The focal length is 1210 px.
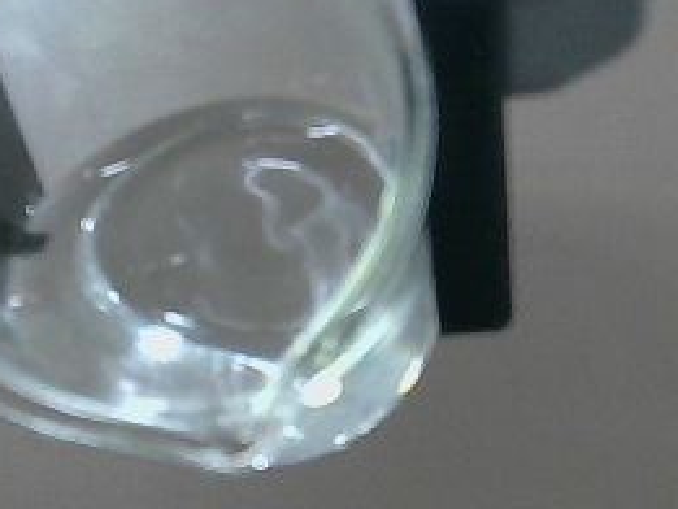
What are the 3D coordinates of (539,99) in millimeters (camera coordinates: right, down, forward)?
(103, -79, 656)

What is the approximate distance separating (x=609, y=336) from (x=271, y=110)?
352 millimetres

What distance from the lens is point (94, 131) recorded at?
0.140 m

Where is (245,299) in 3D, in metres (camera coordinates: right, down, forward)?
(-0.010, 0.005, 0.135)

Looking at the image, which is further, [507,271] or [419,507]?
[419,507]

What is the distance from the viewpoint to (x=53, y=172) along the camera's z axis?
0.141m

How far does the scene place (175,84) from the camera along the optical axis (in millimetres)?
139

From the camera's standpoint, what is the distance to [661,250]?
1.706 feet

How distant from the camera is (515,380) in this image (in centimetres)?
44.8

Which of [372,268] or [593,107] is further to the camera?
[593,107]

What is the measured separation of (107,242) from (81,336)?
1.2 cm

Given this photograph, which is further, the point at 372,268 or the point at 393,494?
the point at 393,494

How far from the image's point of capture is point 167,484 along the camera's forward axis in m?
0.408

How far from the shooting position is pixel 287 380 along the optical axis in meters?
0.125

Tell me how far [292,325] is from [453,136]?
0.091 ft

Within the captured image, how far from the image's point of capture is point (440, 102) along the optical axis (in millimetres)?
119

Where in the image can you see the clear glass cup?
[167, 175]
